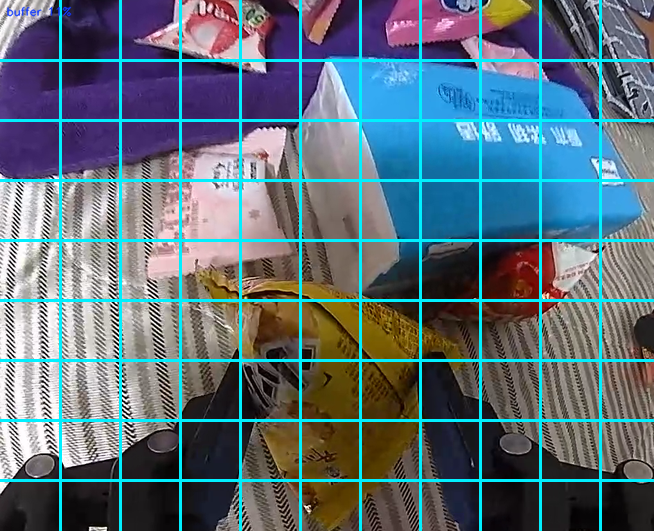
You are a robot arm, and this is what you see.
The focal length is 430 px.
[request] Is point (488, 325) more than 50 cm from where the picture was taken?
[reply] No.
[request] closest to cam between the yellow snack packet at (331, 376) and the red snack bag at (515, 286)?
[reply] The yellow snack packet.
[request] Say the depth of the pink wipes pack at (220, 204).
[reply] 15.2 cm.
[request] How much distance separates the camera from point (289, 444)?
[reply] 10.4 cm.
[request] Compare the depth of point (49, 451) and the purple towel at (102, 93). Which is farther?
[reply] The purple towel at (102, 93).
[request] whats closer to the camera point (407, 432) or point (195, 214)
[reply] Point (407, 432).
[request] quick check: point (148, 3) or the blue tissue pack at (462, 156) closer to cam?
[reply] The blue tissue pack at (462, 156).
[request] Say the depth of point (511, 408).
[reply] 17.4 cm.
